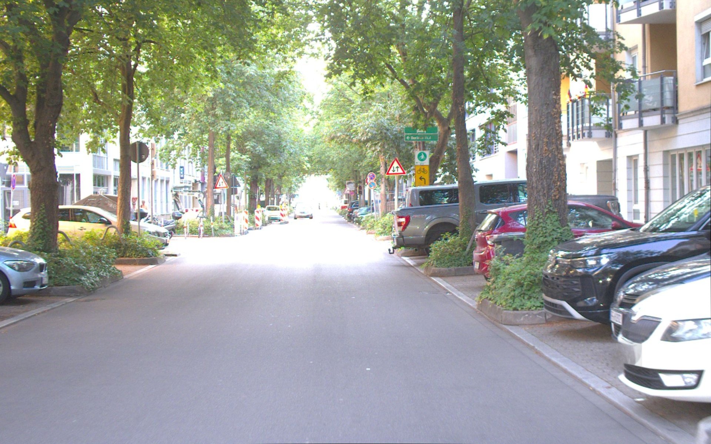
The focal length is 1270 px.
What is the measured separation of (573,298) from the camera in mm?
13910

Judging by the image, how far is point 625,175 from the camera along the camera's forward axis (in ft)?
125

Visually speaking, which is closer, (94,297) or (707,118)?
(94,297)

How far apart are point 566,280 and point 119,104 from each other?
74.2ft

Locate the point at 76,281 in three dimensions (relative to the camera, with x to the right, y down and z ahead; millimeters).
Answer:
(-4979, 1147, 22878)

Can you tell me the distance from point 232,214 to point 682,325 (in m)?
65.4

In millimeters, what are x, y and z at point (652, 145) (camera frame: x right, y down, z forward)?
(8349, -1995, 35424)

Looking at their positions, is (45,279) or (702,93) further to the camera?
(702,93)

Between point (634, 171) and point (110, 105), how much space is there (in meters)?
15.5

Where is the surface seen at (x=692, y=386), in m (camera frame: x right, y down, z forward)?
(2.31, 1.14, 8.65)

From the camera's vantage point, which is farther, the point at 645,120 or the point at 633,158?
the point at 633,158

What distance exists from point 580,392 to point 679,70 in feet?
82.8

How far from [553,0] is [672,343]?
28.1 ft

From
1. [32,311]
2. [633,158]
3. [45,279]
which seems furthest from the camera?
[633,158]

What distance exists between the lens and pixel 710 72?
30050 millimetres

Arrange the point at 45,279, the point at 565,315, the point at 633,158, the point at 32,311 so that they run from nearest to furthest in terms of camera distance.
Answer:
the point at 565,315 → the point at 32,311 → the point at 45,279 → the point at 633,158

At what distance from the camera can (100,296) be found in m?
22.7

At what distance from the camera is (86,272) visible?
915 inches

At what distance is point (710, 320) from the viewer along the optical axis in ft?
28.0

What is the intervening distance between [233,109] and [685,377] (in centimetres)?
5026

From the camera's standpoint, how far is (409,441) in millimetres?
8355

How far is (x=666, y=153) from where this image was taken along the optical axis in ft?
111

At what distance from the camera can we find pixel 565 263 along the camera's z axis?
46.2 ft
